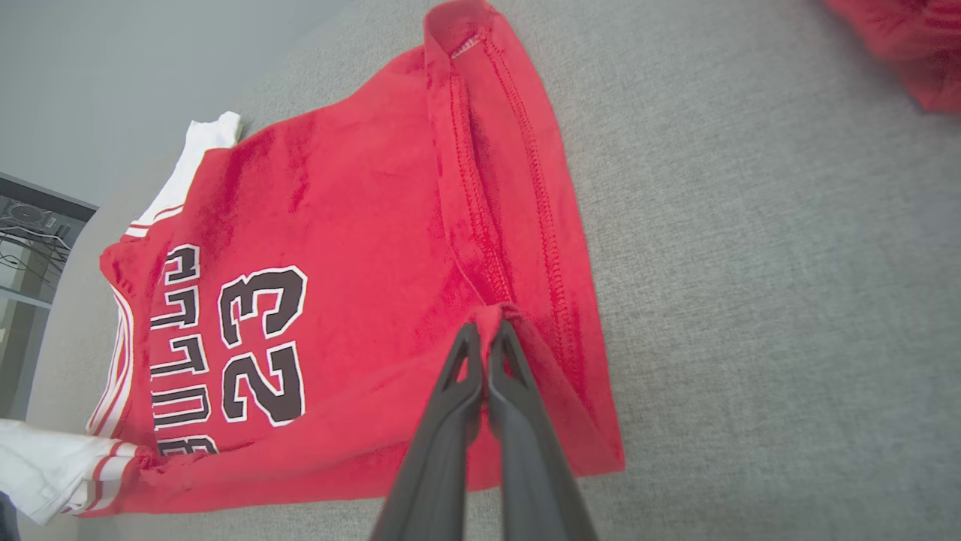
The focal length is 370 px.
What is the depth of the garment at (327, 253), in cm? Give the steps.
Real span ~ 21.2 cm
Edge pixels: (313, 111), (353, 497)
Apparent span = sqrt((353 - 313)**2 + (497 - 111)**2) = 388 px
Depth = focal length * real span / apparent span = 370 * 21.2 / 388 = 20.2 cm
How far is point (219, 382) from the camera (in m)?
0.218
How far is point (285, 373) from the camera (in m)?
0.194
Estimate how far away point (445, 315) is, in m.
0.155
